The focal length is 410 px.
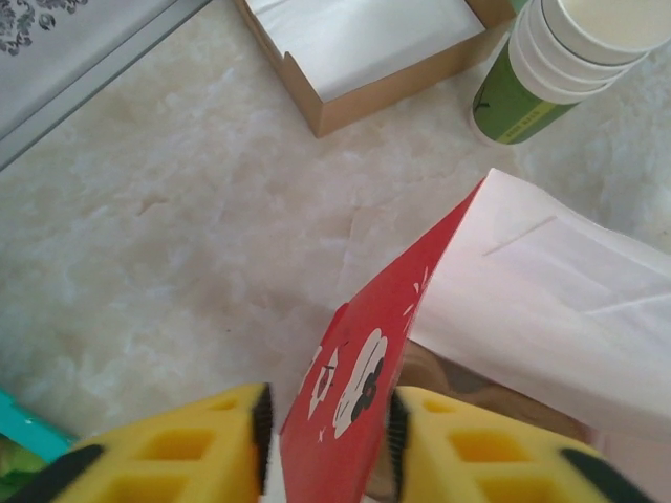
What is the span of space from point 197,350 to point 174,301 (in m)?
0.045

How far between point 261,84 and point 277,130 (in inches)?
2.02

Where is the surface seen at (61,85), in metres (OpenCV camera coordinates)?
(-0.249, -0.158, 0.379)

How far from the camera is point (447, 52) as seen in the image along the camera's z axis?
36.1cm

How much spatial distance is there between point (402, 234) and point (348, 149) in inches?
3.72

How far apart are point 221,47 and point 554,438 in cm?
43.0

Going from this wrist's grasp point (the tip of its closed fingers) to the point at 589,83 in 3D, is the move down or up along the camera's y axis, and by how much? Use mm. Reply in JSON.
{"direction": "up", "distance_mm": 153}

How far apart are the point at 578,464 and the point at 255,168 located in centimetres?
34.9

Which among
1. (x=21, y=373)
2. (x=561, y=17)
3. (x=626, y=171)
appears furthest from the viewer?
(x=626, y=171)

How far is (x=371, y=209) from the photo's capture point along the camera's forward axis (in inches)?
14.82

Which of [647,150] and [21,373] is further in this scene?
[647,150]

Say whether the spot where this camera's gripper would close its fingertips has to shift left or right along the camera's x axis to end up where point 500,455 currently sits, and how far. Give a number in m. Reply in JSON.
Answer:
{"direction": "right", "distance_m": 0.029}

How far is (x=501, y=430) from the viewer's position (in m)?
0.071

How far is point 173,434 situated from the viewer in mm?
72

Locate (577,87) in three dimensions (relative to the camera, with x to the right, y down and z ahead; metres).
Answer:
(0.175, -0.118, 0.287)

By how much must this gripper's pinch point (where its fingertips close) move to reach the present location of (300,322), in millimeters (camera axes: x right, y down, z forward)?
(-24, 22, 253)

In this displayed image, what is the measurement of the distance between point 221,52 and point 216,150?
104mm

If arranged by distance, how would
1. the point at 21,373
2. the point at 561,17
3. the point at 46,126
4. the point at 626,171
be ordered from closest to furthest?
the point at 561,17 < the point at 21,373 < the point at 46,126 < the point at 626,171

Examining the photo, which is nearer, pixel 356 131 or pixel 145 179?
pixel 145 179

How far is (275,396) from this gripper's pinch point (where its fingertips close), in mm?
255

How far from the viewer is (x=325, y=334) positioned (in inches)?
12.68

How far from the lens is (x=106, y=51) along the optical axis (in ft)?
1.285

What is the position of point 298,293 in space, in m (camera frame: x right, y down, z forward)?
(-0.026, 0.033, 0.352)

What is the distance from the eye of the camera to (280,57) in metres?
0.370

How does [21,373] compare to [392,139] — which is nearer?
[21,373]

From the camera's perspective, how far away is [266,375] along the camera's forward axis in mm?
335

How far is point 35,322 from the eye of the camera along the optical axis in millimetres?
327
